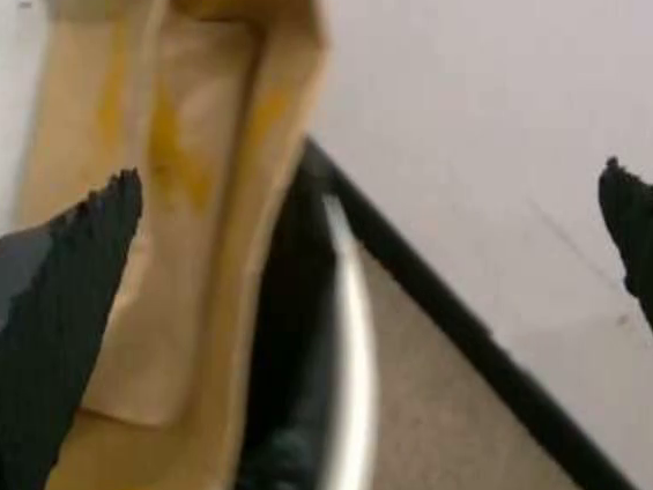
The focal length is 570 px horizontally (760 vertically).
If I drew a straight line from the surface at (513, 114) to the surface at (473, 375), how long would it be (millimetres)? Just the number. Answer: 281
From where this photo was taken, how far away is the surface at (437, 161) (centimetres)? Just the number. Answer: 77.3
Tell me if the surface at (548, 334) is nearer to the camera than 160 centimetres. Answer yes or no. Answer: yes
